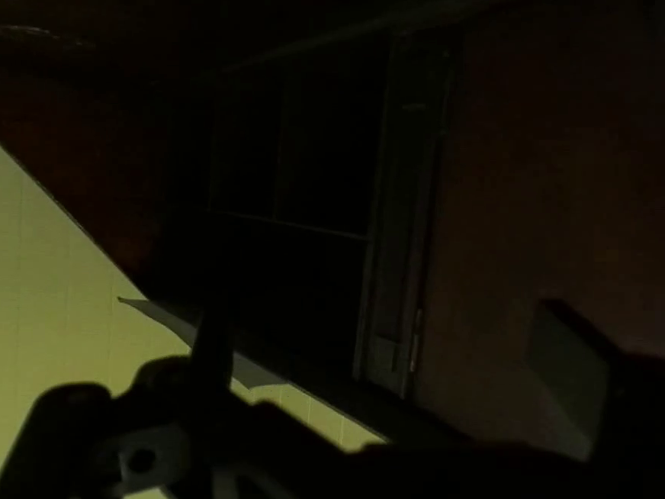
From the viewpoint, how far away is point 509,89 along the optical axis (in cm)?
29.2

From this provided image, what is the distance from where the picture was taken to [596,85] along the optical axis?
0.259 meters

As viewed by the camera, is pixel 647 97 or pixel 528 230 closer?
pixel 647 97

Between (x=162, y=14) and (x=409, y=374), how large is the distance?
0.920ft

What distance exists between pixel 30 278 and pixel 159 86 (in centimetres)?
58.3

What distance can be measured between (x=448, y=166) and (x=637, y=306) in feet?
0.396

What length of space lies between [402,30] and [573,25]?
0.104 metres

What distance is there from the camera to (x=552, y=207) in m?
0.275

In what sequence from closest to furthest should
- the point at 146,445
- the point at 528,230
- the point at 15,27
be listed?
1. the point at 146,445
2. the point at 528,230
3. the point at 15,27

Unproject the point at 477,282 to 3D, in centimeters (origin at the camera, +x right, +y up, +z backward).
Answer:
(7.7, -1.8, -30.6)

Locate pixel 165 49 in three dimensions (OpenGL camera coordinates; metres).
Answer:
(-0.137, 0.164, -0.448)

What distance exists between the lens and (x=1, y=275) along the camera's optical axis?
965 mm

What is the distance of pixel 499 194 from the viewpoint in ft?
0.973

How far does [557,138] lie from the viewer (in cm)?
27.3

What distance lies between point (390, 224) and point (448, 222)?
0.043 m

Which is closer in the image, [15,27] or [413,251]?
[413,251]

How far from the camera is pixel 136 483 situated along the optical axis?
0.337ft

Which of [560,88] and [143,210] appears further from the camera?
[143,210]

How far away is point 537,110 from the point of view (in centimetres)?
28.0

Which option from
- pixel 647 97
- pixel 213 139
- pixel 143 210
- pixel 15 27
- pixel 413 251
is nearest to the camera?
pixel 647 97

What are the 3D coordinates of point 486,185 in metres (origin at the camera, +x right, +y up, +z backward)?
(0.080, 0.033, -0.302)

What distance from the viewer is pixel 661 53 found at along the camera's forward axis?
23.9cm

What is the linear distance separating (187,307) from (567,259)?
1.363ft
